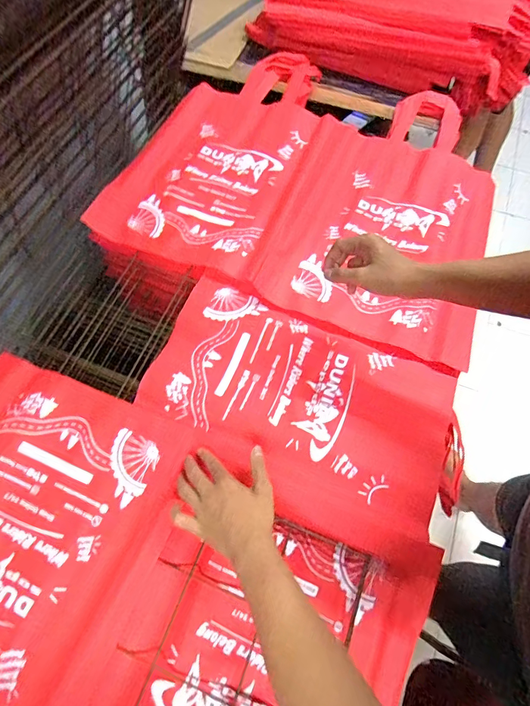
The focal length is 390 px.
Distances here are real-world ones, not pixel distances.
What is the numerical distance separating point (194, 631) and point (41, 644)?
6.96 inches

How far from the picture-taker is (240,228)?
0.710 meters

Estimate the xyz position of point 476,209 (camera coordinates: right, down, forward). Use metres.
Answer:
(0.437, -0.296, 0.810)

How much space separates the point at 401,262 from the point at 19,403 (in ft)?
1.834

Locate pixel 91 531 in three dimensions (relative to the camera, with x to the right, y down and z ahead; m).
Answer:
(-0.226, 0.232, 0.510)

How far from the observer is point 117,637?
1.538 feet

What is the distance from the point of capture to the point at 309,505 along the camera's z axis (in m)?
0.528

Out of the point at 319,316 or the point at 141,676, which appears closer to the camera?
the point at 141,676

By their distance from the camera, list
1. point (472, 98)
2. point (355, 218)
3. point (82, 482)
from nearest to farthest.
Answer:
point (82, 482) < point (355, 218) < point (472, 98)

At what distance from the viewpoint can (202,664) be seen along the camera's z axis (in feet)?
1.534

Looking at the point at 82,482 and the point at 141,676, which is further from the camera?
the point at 82,482

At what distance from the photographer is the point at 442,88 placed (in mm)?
919

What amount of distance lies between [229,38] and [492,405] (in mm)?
1430

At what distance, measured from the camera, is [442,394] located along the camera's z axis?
0.589m

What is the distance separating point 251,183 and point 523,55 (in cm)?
69.9

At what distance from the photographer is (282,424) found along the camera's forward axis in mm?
566

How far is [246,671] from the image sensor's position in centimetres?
47.4

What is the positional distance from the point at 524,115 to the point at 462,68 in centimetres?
180.9

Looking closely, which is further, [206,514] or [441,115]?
[441,115]

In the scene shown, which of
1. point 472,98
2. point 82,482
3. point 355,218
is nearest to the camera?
point 82,482

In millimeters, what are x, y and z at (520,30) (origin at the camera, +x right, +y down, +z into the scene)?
(566, -715, 869)

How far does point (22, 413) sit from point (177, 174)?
52.1 centimetres

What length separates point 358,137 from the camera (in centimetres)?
81.6
